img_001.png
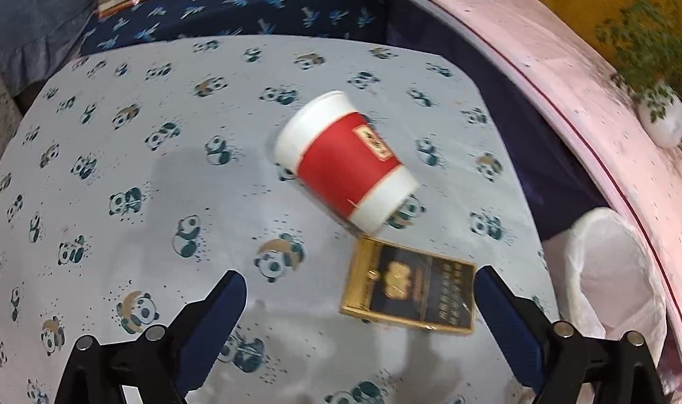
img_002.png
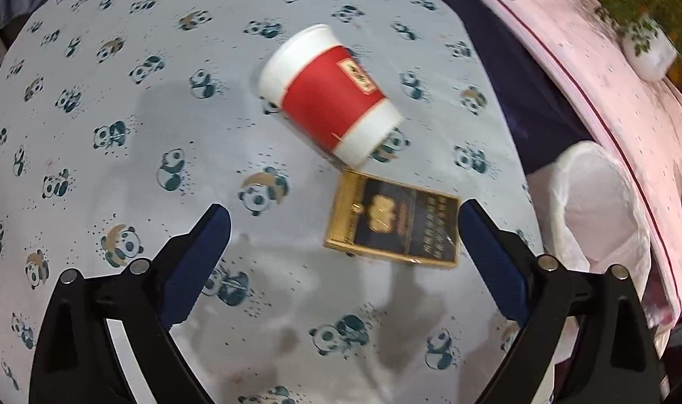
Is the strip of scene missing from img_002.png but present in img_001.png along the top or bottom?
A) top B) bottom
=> A)
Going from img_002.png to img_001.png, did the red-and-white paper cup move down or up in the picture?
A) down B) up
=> A)
